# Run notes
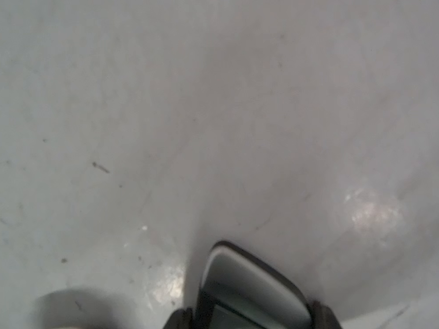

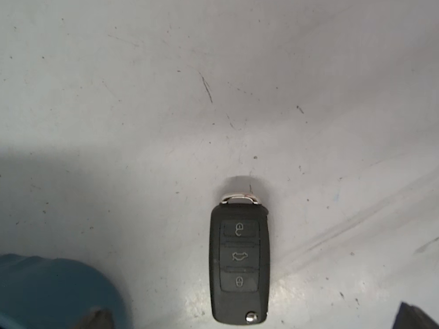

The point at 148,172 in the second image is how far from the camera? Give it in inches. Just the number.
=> 7.0
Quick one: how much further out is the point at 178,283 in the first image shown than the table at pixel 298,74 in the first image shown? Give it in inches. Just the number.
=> 1.0
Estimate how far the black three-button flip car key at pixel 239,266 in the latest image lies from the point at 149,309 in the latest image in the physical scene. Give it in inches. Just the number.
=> 2.8
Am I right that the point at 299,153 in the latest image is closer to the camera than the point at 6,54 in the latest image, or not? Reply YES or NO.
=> YES
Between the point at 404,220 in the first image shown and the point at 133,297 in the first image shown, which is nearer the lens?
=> point at 404,220 in the first image shown
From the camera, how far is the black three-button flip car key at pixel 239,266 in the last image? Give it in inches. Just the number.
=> 6.2
